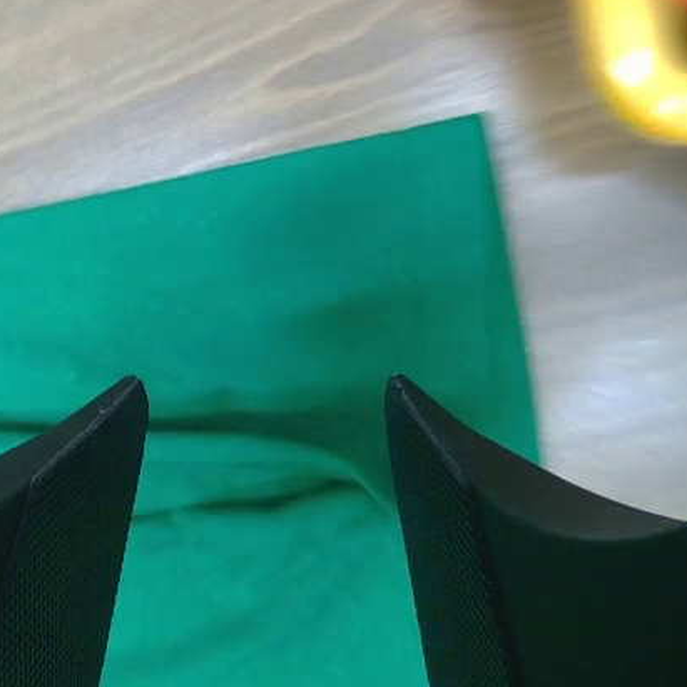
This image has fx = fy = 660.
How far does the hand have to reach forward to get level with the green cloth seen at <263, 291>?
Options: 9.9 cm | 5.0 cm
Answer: 5.0 cm
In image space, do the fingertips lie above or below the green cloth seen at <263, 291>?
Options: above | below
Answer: below
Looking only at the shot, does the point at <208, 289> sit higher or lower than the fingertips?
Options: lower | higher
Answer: higher
